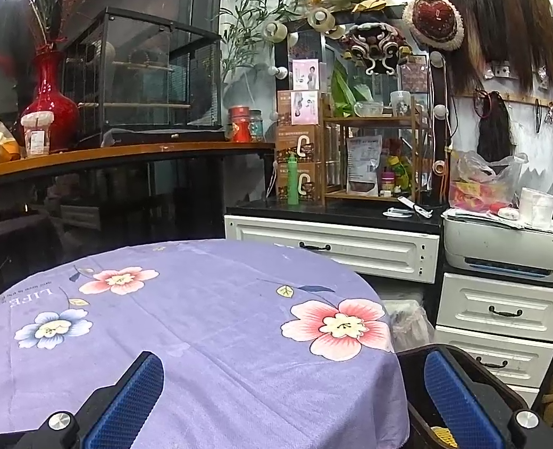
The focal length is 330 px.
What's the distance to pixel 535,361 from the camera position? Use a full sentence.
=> Seen from the camera, pixel 535,361 lies at a depth of 71.2 cm.
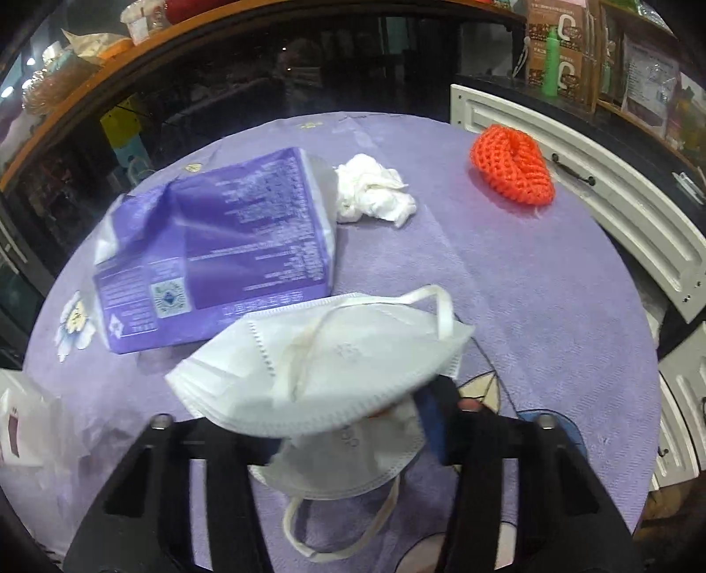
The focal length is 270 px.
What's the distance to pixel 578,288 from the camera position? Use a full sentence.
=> Seen from the camera, pixel 578,288 lies at a depth of 13.7 cm.
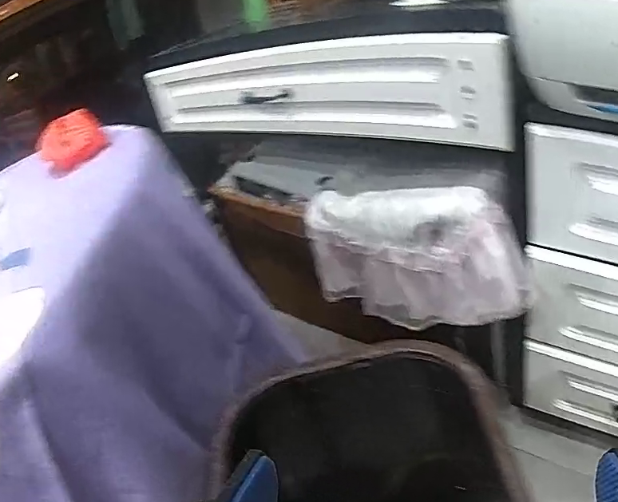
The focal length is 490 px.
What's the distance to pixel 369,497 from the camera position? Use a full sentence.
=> Seen from the camera, pixel 369,497 lies at a depth of 45.8 cm.
